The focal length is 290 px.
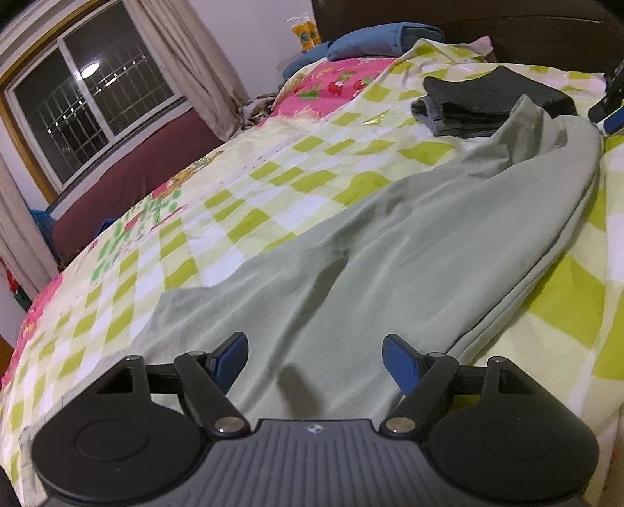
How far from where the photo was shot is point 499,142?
8.46 inches

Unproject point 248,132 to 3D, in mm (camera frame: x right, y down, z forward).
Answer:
(-260, -560, 1068)

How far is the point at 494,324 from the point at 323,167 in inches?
13.87

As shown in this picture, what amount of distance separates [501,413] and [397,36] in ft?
2.700

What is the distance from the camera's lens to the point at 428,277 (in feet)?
0.573

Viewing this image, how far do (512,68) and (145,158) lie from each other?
213.8 cm

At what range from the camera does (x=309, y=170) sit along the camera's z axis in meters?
0.447

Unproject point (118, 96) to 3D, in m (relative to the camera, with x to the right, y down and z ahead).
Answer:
(-1.559, -1.391, 1.634)

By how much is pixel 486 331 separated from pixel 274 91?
7.843 feet

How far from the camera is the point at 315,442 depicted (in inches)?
2.08

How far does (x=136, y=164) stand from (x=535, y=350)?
7.432 ft

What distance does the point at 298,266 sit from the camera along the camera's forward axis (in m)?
0.217

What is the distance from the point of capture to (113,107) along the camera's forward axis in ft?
5.420

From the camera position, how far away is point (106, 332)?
319 millimetres

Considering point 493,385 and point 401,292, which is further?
point 401,292

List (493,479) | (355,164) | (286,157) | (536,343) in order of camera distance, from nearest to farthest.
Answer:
1. (493,479)
2. (536,343)
3. (355,164)
4. (286,157)

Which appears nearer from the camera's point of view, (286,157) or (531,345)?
(531,345)

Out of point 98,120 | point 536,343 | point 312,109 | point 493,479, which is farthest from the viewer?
point 98,120

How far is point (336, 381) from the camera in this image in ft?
0.506

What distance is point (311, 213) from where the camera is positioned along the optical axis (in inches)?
12.08

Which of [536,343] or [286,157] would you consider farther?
[286,157]

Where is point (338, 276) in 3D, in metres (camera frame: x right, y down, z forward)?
(0.018, 0.005, 0.207)
